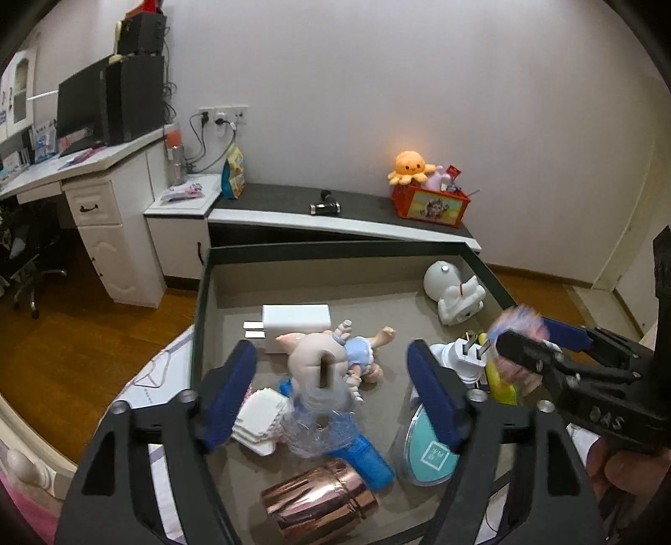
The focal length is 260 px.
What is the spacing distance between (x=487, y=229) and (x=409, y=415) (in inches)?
63.03

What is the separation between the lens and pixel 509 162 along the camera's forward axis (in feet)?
3.613

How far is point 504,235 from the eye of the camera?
143.5 centimetres

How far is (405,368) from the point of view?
20.9 centimetres

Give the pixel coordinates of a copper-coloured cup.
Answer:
(319,503)

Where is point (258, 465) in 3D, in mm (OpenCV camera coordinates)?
(-47, 127, 133)

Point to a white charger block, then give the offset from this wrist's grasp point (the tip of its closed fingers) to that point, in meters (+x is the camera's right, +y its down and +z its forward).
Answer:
(296, 323), offset (-0.023, -0.001, 0.050)

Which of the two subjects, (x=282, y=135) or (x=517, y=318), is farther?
(x=282, y=135)

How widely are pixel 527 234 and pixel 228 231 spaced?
1864 millimetres

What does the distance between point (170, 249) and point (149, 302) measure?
0.937 ft

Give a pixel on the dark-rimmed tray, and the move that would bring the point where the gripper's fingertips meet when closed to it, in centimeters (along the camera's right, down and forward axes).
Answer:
(201, 302), offset (-9.3, -1.5, 4.2)

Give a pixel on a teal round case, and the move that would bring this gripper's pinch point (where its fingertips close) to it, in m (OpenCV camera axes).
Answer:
(428, 453), offset (0.061, 0.074, -0.007)

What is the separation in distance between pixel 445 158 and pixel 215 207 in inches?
43.98

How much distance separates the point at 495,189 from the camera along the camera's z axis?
1.223 meters

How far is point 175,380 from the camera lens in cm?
17.0

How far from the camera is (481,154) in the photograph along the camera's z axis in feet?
3.581

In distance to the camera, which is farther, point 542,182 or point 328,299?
point 542,182

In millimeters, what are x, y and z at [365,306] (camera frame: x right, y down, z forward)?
(36, 31, 257)

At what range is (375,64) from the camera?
32.78 inches

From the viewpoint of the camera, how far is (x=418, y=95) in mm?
923

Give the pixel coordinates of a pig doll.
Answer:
(336,356)

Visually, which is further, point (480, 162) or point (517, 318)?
point (480, 162)

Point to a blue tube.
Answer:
(365, 457)
